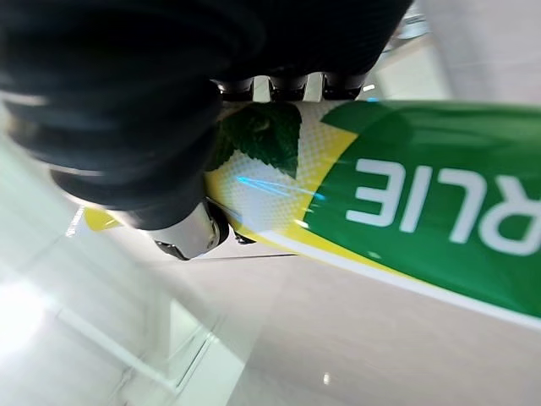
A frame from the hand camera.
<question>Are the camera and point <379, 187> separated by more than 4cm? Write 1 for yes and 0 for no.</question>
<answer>1</answer>
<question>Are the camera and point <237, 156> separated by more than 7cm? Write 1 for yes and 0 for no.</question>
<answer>1</answer>
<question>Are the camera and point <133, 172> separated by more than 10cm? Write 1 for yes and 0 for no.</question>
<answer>0</answer>
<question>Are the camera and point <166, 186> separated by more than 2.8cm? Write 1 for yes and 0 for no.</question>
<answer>1</answer>
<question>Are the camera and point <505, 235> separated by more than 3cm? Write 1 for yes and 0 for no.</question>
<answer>1</answer>
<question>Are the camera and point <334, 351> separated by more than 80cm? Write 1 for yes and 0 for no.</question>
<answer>1</answer>
